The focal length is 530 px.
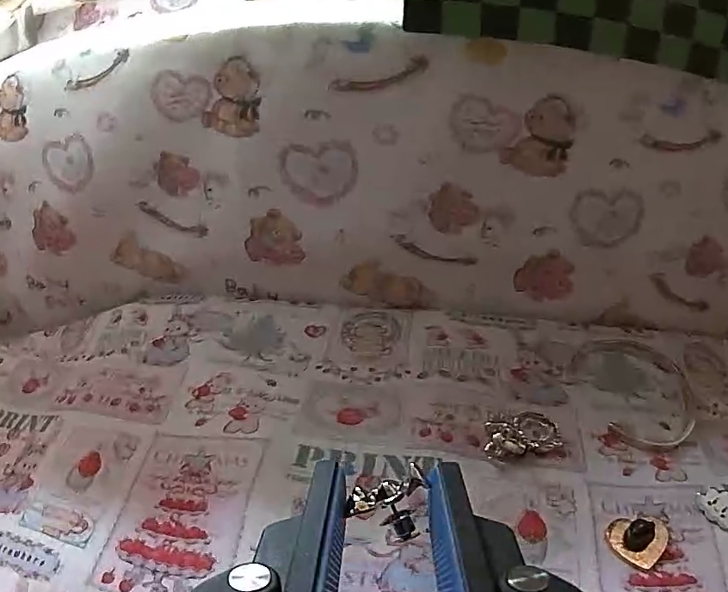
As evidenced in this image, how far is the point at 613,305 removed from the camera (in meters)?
0.249

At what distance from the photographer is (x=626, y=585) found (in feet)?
0.463

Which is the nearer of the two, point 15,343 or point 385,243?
point 385,243

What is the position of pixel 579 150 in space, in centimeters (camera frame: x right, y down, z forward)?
(9.0, -6.3, 20.4)

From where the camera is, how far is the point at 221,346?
0.796ft

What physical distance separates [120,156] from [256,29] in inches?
3.57

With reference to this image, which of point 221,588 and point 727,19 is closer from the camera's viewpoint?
point 221,588

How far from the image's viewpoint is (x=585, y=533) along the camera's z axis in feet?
0.523

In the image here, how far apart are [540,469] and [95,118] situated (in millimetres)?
250

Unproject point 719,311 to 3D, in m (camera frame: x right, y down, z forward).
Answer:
(0.191, 0.004, 0.238)

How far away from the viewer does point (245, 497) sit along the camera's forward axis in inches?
6.78

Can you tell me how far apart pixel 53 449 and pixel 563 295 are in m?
0.250

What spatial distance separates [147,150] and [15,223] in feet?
0.353

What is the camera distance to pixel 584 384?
0.222 metres

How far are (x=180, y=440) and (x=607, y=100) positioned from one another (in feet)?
0.726

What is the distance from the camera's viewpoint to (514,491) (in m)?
0.174

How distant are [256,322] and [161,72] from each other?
0.423ft

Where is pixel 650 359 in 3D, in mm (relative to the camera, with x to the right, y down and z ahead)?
(141, 29, 233)

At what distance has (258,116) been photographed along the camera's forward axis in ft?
0.711

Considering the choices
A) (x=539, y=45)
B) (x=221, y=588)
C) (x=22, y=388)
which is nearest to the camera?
(x=221, y=588)

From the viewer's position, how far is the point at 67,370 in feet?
0.799

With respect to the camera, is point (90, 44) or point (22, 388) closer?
point (90, 44)

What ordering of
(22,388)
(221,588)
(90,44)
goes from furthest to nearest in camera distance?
(22,388) → (90,44) → (221,588)
